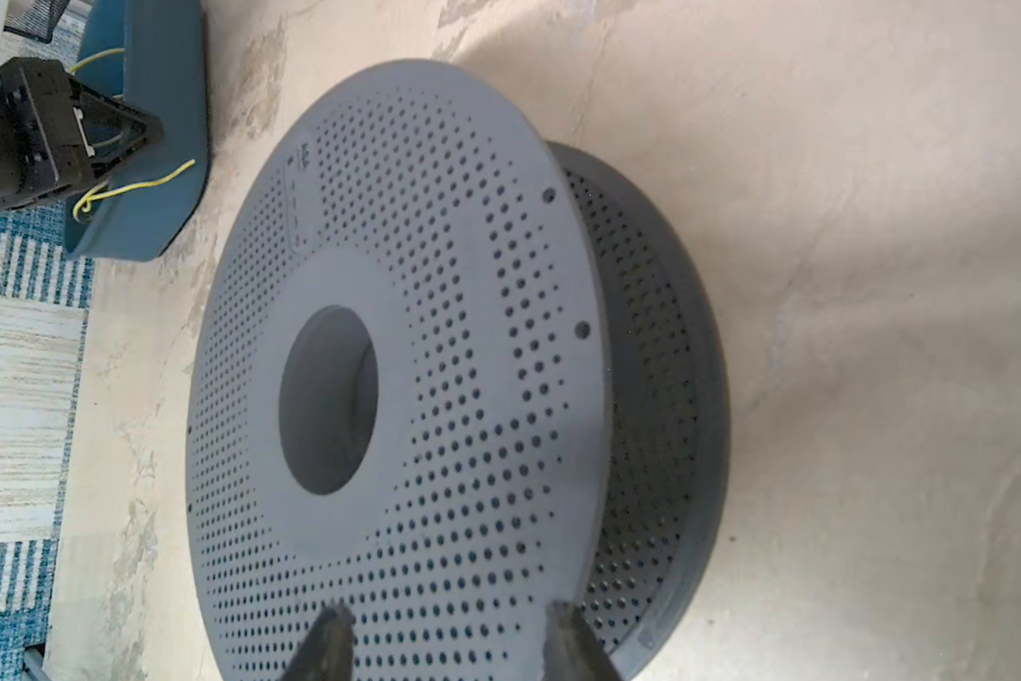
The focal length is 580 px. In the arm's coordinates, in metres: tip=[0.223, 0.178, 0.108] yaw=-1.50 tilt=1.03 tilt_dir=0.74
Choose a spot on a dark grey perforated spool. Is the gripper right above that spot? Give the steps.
Dark grey perforated spool: at (667, 483)
Going straight down, the gripper lands at: (688, 582)
Error right in the picture ~ -0.003 m
Error up in the picture ~ 0.024 m
Picture right, in the arm's axes = (cos(yaw), sin(yaw)) = (cos(-1.50), sin(-1.50)) = (0.071, -0.997)
Picture up, in the arm's axes = (-sin(yaw), cos(yaw)) = (0.997, 0.071)
Move = error right * picture right + error up * picture up = -0.003 * (0.071, -0.997) + 0.024 * (0.997, 0.071) = (0.024, 0.005) m
Target = tip + move = (0.223, 0.178) + (0.024, 0.005) = (0.247, 0.183) m
Length of the move = sqrt(0.024**2 + 0.005**2) = 0.025 m
Lined up (within 0.02 m)? 0.025 >= 0.02, so no
